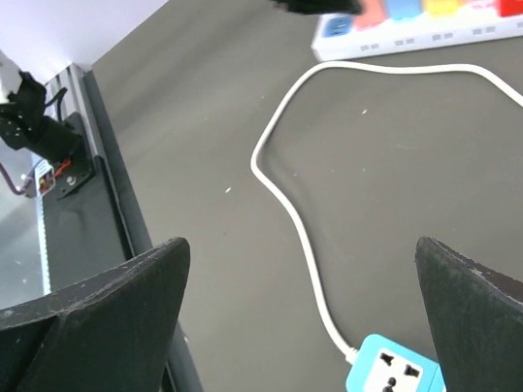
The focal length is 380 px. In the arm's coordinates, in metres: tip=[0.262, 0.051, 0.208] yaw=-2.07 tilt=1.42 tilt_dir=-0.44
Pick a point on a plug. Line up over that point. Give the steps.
Plug: pixel (393, 379)
Where the gripper would land: (393, 340)
Error right in the image ≈ 0.001 m
Error up in the image ≈ -0.033 m
Image right, in the arm's axes = (cos(yaw), sin(yaw)) = (cos(-2.07), sin(-2.07)) = (-0.479, -0.878)
Image up, in the arm's axes = (-sin(yaw), cos(yaw)) = (0.878, -0.479)
Move = error right * image right + error up * image up = 0.001 * (-0.479, -0.878) + (-0.033) * (0.878, -0.479) = (-0.029, 0.015) m
Goal = tip + move = (0.262, 0.051) + (-0.029, 0.015) = (0.233, 0.066) m
Distance to move = sqrt((-0.029)^2 + 0.015^2) = 0.033 m
Lined up before the move (within 0.02 m)? 0.033 >= 0.02, so no
